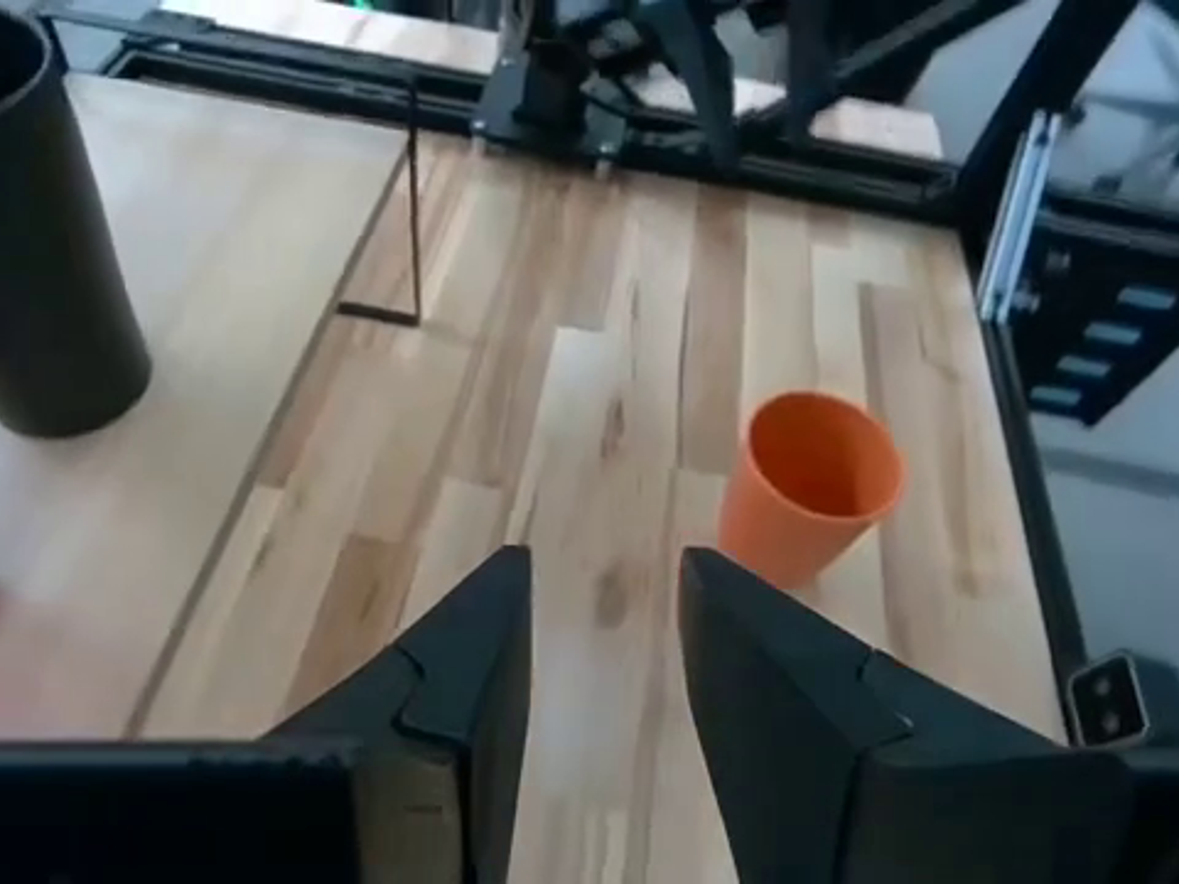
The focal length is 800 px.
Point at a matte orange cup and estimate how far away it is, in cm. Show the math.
Location: (816, 482)
Opposite edges: (748, 434), (854, 540)
Size in pixels = sqrt((854 - 748)^2 + (540 - 434)^2) = 150 px
True size: about 7.7 cm
Depth = focal length * true size / size in pixels = 800 * 7.7 / 150 = 41.1 cm
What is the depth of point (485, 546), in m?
0.458
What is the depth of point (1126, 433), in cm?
188.2
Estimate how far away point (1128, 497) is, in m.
1.771
